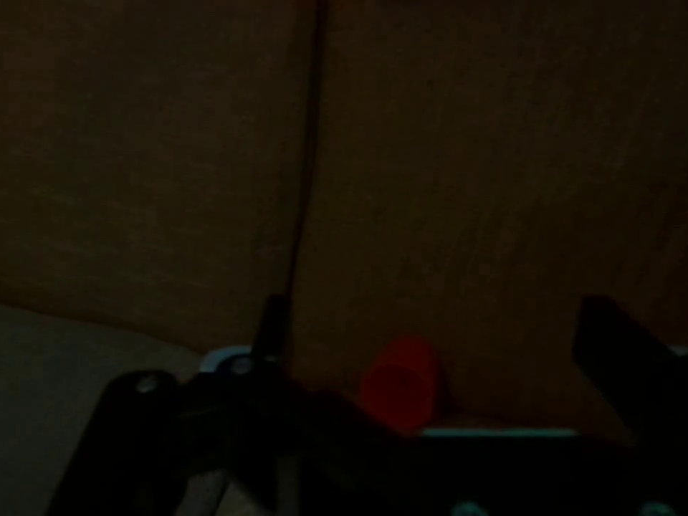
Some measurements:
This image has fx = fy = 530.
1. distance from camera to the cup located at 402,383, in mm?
About 576 millimeters.
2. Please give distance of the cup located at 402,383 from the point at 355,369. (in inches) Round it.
About 3 inches.
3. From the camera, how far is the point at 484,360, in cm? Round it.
About 57 centimeters.
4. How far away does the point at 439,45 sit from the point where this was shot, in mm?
About 504 millimeters.
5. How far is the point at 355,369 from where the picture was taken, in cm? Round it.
About 63 centimeters.
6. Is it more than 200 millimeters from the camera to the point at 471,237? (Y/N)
Y.
